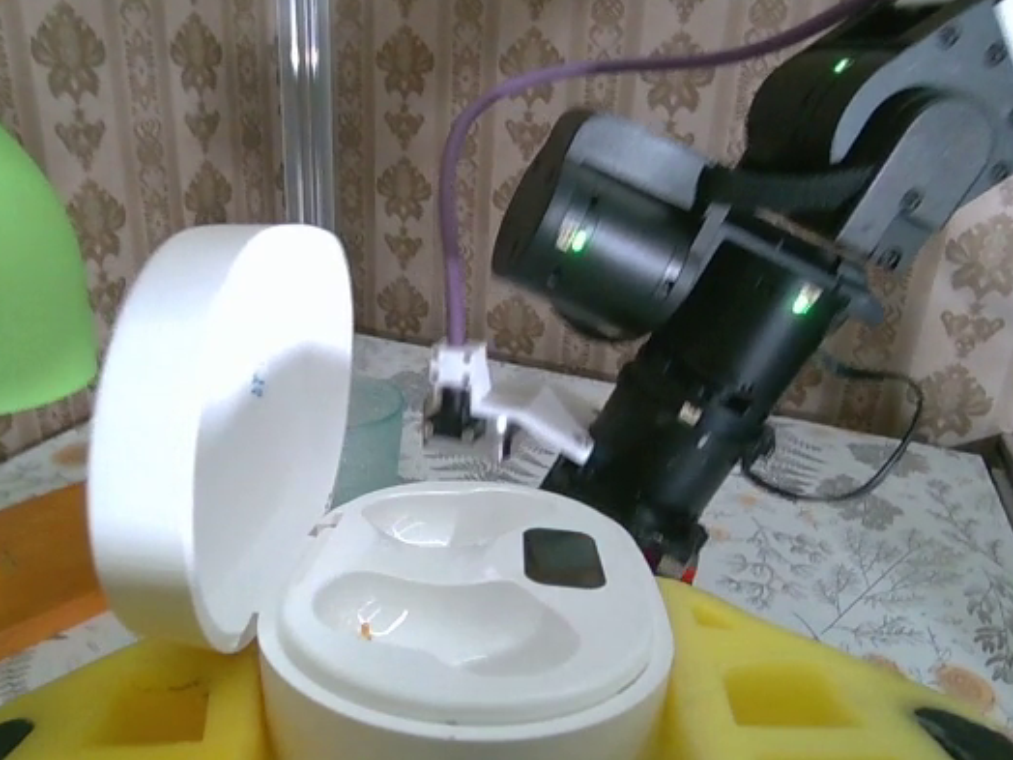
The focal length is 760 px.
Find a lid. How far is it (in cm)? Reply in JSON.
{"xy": [200, 354], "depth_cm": 5.6}
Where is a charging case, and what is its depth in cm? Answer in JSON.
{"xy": [464, 643], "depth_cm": 6.6}
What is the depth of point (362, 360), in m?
0.788
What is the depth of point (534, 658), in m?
0.064
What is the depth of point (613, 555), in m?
0.080
